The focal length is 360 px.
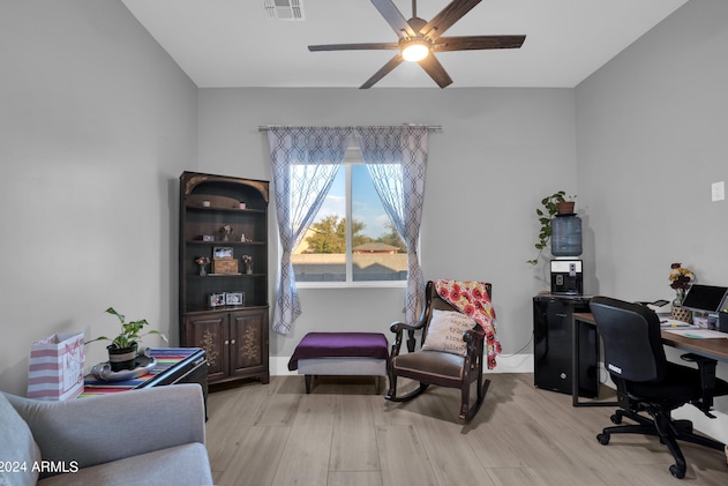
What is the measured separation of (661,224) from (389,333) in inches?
101

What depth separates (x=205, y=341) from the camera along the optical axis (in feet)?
10.5

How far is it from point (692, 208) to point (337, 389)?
3170 mm

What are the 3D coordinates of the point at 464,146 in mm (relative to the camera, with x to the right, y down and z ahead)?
(1089, -1052, 3893)

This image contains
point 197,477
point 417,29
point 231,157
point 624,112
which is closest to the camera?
point 197,477

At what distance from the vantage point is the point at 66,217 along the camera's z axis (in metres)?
2.00

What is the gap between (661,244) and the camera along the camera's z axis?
9.31 ft

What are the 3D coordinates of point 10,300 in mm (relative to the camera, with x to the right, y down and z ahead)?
(-1640, 268, 1670)

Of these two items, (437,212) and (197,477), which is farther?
(437,212)

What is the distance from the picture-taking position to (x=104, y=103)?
232cm

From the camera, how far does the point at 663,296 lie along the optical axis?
283 centimetres

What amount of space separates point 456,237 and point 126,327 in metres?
3.02

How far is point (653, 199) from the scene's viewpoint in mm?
2914

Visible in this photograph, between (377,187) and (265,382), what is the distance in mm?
2258

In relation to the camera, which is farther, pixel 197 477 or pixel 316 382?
pixel 316 382

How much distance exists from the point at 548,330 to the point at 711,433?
1.19m

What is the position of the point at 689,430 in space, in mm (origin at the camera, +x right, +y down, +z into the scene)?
(2132, 1225, 2348)

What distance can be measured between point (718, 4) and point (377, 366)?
3.56m

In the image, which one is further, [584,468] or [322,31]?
[322,31]

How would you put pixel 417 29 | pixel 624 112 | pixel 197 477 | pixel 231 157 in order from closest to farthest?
pixel 197 477 → pixel 417 29 → pixel 624 112 → pixel 231 157

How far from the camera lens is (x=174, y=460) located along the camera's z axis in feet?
4.59

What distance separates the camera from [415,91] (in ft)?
12.7

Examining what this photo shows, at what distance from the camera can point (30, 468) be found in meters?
1.23
